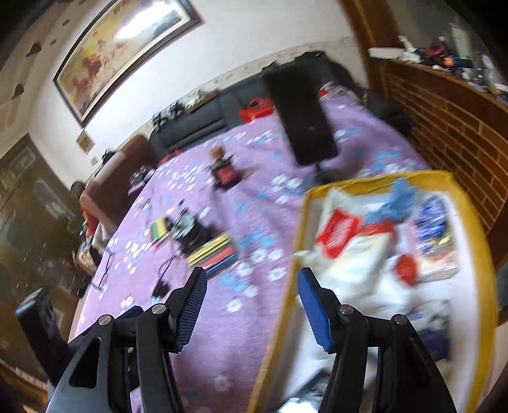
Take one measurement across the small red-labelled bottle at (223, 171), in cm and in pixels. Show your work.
True size ≈ 9.4 cm
Opposite edges: (212, 149), (231, 187)
Apparent size = √((231 - 212)² + (187 - 149)²) = 42 px
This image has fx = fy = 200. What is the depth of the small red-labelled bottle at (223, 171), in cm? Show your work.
Depth = focal length · true size / apparent size = 200 · 9.4 / 42 = 44.8 cm
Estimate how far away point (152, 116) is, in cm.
160.5
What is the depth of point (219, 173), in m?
0.412
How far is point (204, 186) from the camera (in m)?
0.496
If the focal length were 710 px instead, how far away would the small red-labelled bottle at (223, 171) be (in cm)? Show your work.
Depth = focal length · true size / apparent size = 710 · 9.4 / 42 = 158.9 cm
